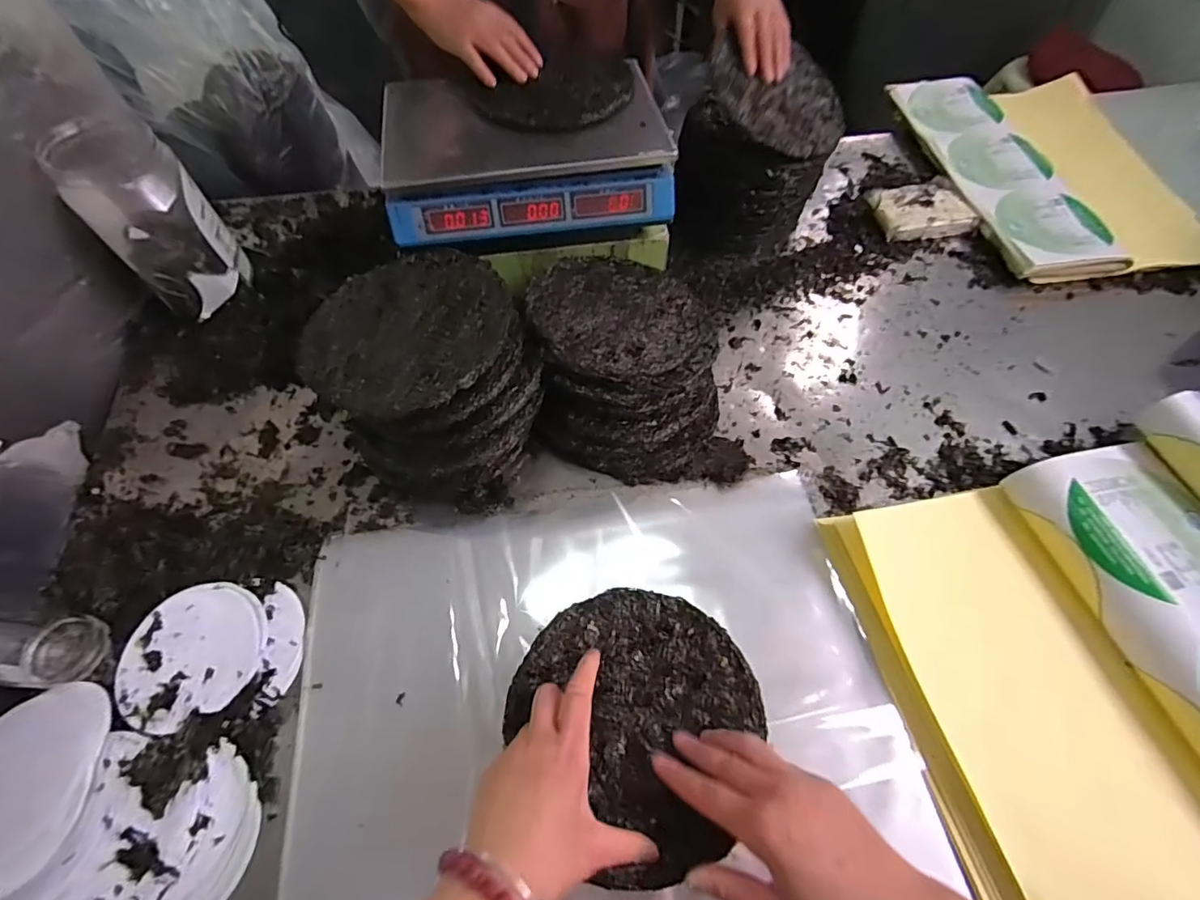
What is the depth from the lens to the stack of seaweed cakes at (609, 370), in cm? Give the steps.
Edge pixels: (626, 261), (626, 483)
Physical size across the line of sight ≈ 25.8 cm
Apparent size = 483 - 261 = 222 px
Focal length ≈ 520 px
Depth = focal length × physical size / apparent size = 520 × 25.8 / 222 = 60.4 cm
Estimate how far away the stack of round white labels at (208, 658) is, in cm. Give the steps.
Edge pixels: (113, 680), (305, 625)
Physical size across the line of sight ≈ 18.8 cm
Apparent size = √((305 - 113)² + (680 - 625)²) = 200 px
Depth = focal length × physical size / apparent size = 520 × 18.8 / 200 = 48.9 cm
